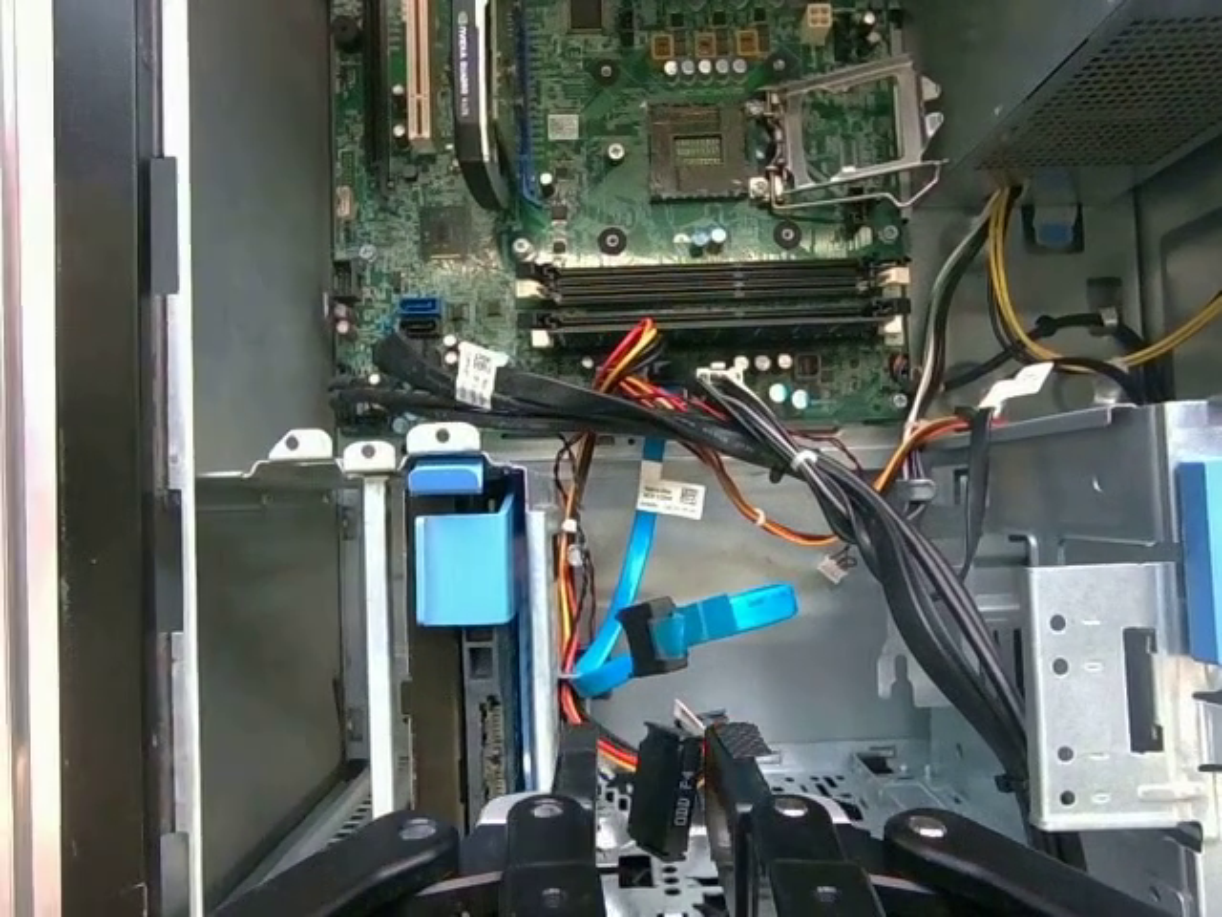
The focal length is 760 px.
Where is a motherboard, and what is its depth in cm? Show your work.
Pixel: (566, 170)
Endpoints: (334, 206), (901, 213)
Size in the image = √((901 − 334)² + (213 − 206)²) = 567 px
Actual size ≈ 24.2 cm
Distance from the camera = focal length × actual size / size in the image = 760 × 24.2 / 567 = 32.4 cm
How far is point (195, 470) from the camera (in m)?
0.172
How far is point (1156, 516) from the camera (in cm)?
17.9
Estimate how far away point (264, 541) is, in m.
0.260
